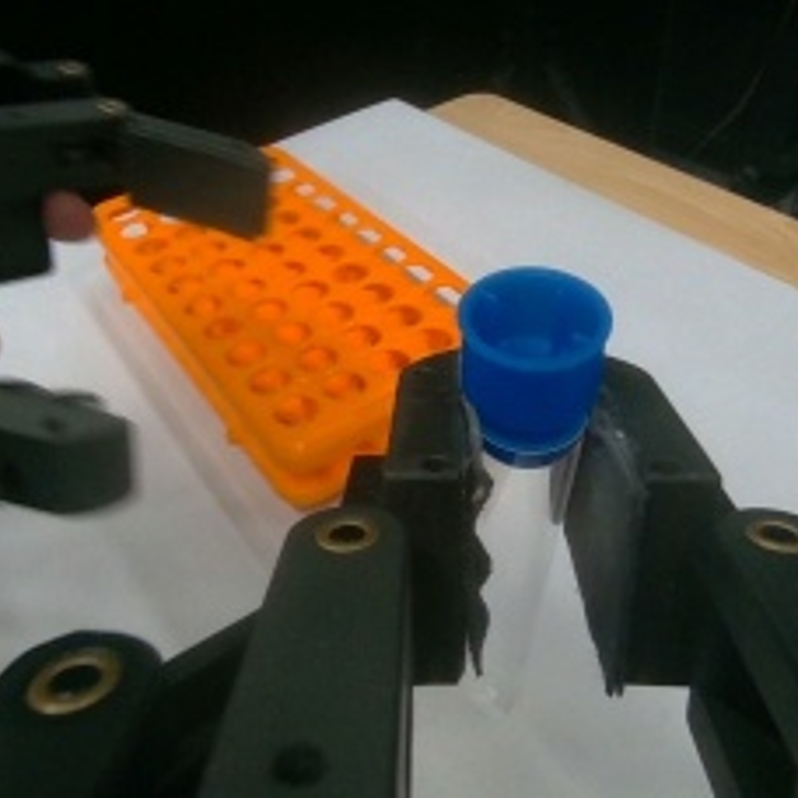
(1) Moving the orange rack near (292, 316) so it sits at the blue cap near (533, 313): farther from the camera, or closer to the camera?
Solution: closer
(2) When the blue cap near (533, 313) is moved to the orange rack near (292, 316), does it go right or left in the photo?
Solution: left
